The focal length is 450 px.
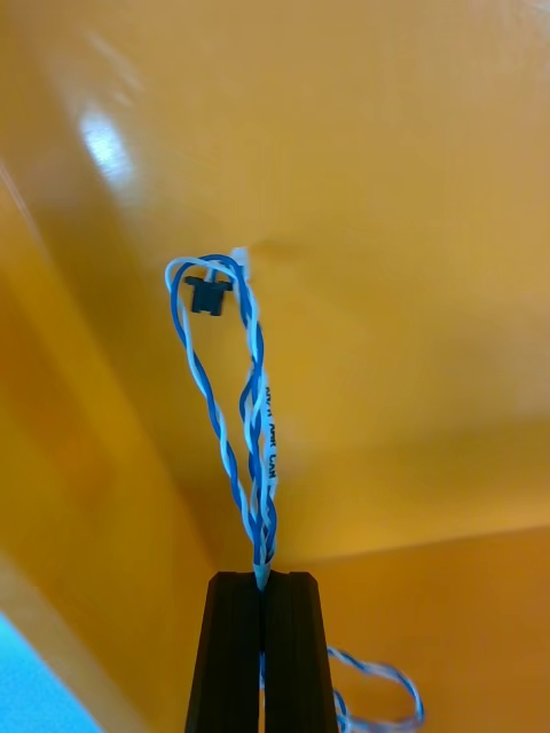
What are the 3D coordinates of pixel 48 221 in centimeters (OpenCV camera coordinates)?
(-6.7, -4.5, 13.8)

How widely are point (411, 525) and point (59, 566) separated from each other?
123mm

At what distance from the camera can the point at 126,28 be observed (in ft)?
0.370

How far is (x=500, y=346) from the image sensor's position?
0.448 feet

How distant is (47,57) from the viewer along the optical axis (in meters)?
0.118

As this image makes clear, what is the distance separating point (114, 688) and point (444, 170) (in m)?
0.170

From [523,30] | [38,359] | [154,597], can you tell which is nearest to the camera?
[523,30]

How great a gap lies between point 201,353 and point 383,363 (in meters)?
0.059

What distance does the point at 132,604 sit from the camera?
0.465 feet

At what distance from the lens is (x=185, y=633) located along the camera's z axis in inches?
6.41

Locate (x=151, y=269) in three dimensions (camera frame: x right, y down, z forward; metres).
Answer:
(-0.035, -0.030, 0.140)

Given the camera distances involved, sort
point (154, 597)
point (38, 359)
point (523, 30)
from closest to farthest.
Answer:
1. point (523, 30)
2. point (38, 359)
3. point (154, 597)

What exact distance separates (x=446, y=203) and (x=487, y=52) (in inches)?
1.35

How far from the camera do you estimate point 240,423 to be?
16.1cm

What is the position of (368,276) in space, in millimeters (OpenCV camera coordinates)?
(30, -26, 132)

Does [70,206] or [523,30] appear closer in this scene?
[523,30]

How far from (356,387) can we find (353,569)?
8.0 cm

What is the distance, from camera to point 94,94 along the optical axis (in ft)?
0.395

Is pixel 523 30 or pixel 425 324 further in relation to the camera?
pixel 425 324

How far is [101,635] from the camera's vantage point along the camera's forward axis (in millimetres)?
128

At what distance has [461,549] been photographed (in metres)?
0.169

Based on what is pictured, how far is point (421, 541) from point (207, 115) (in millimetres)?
165

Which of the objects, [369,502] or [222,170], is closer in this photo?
[222,170]
